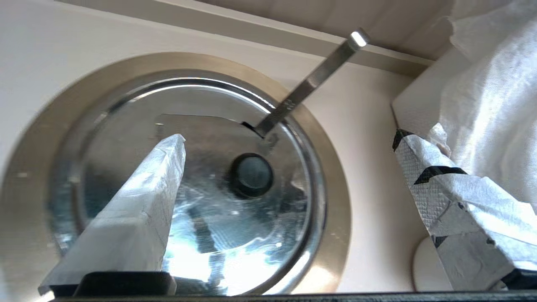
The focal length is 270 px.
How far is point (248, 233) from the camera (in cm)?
24.3
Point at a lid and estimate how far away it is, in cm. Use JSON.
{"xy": [201, 234], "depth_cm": 22.7}
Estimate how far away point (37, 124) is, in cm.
21.4
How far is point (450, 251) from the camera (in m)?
0.085
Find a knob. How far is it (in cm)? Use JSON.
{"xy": [251, 175], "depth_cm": 25.3}
